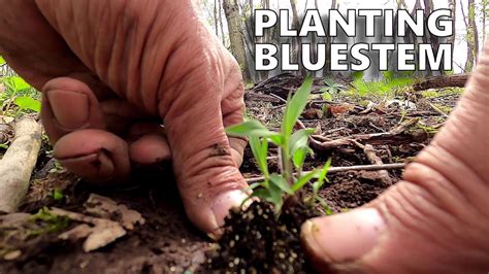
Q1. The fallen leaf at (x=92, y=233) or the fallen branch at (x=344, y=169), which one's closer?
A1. The fallen leaf

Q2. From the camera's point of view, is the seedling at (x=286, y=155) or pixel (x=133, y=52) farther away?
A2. Pixel (x=133, y=52)

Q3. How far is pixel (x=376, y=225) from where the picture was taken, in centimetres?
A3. 24.5 cm

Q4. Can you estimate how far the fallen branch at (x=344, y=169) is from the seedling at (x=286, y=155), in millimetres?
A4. 96 mm

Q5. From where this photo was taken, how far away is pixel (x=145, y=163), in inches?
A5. 12.4 in

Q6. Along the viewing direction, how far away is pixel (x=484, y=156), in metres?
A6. 0.235 m

